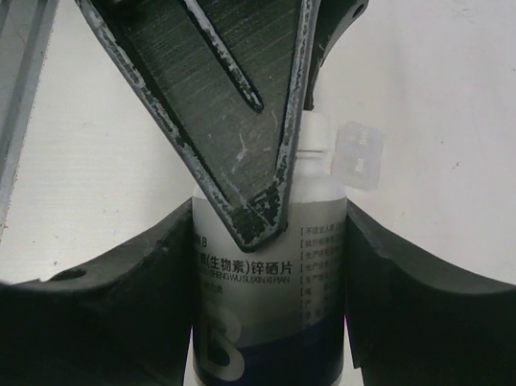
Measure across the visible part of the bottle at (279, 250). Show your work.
True size ≈ 4.6 cm
Edge pixels: (196, 250), (342, 250)
Size in the image = 342 - 196 = 146 px
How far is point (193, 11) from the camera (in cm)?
9.6
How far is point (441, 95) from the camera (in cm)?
42.3
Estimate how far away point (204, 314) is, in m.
0.11
